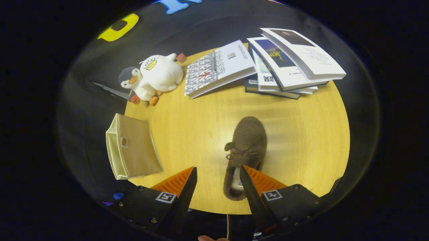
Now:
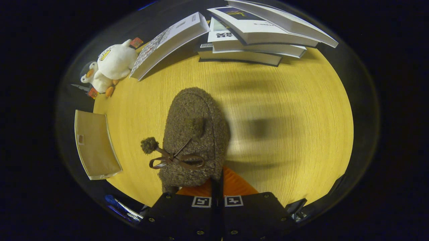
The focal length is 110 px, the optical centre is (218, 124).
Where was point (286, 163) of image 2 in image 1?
[297, 165]
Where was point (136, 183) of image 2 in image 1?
hidden
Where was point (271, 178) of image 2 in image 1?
[287, 176]
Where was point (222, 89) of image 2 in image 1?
[262, 115]
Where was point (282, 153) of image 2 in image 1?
[295, 157]
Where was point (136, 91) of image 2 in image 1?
[189, 106]
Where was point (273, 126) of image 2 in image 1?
[291, 140]
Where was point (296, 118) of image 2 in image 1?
[305, 135]
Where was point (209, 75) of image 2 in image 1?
[253, 104]
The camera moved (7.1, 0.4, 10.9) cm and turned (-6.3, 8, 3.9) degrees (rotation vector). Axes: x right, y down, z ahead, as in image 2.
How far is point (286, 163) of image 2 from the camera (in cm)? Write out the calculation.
In image 1: (297, 165)
Lens distortion: too large to triangulate
Depth: about 16.0 cm
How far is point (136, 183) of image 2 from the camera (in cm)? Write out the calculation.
In image 1: hidden, so can't triangulate
Depth: about 22.0 cm
